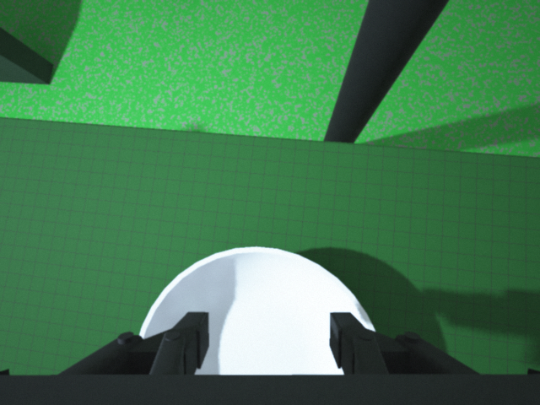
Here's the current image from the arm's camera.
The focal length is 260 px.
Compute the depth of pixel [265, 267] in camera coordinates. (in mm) Roughly 183 mm.
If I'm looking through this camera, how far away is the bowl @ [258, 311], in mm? It's 194 mm away.
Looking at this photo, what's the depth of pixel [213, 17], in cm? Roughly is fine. It's 120 cm away.
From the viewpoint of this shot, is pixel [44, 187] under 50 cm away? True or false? true
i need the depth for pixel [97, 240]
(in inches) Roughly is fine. Approximately 8 in.
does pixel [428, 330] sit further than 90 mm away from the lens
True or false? true
